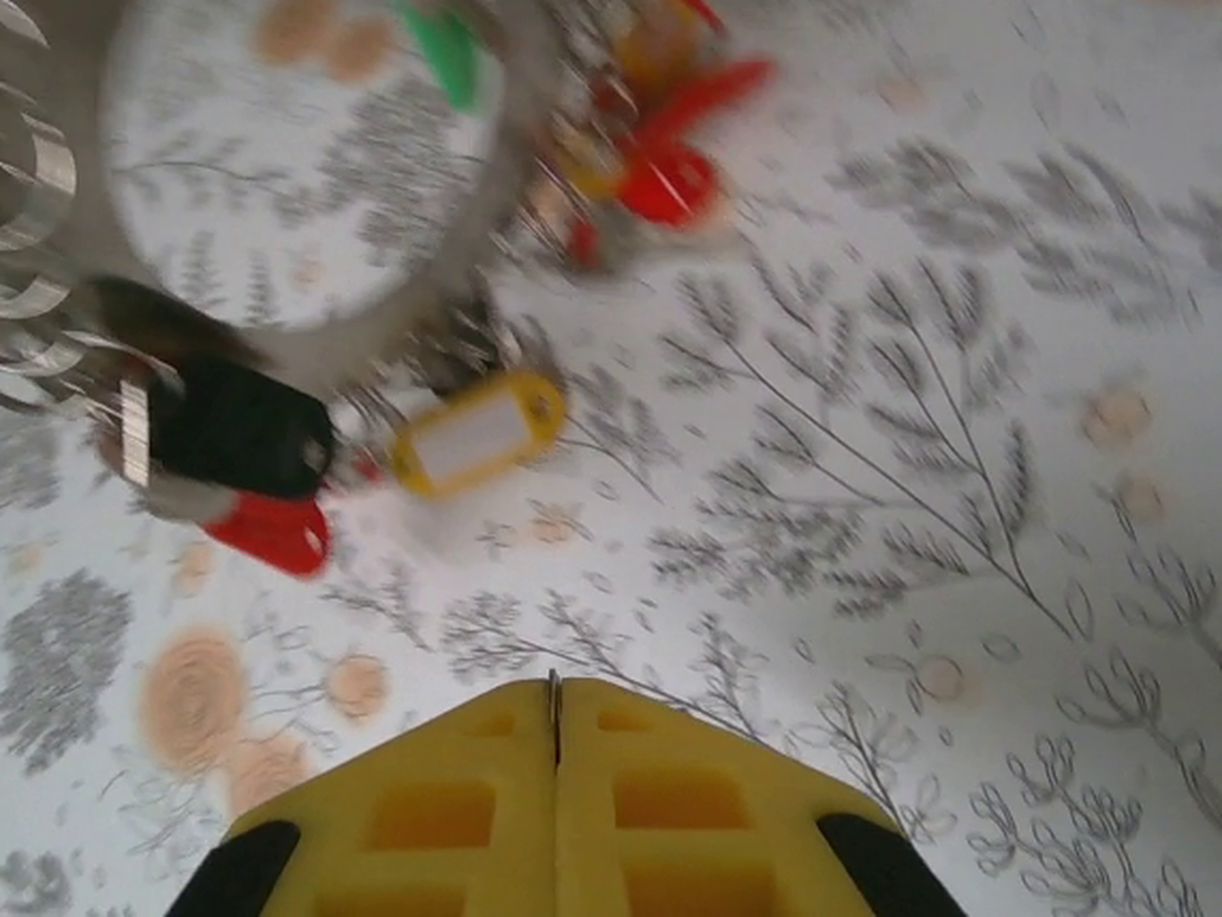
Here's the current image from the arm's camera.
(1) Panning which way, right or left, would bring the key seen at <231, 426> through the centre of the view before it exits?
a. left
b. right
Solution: a
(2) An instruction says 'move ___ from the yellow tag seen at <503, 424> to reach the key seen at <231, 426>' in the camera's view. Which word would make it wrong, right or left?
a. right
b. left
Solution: a
